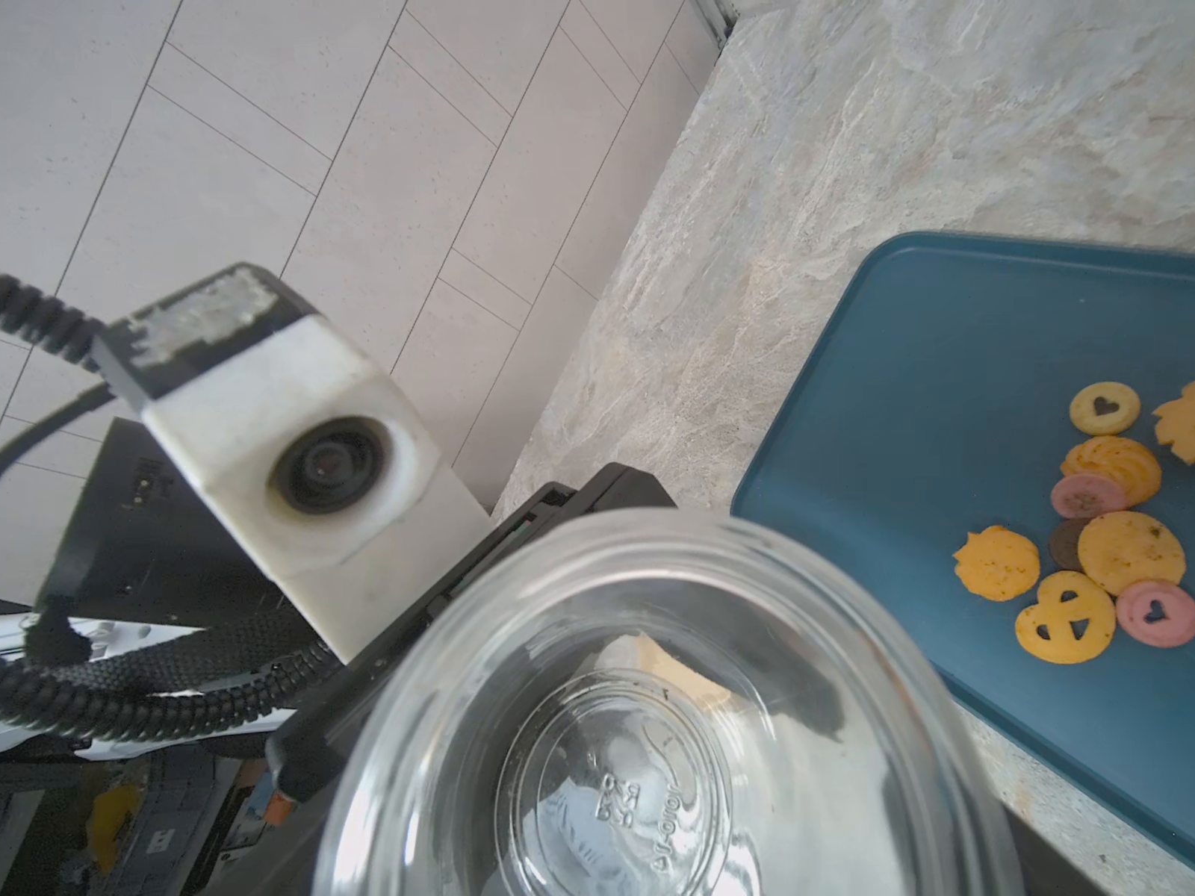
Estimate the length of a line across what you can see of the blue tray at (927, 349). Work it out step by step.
Actual span ≈ 30.4 cm
Edges: (1062, 243), (1062, 775)
Span in pixels = 775 − 243 = 532 px
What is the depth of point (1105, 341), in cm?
30.9
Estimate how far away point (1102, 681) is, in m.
0.27
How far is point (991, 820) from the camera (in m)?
0.07
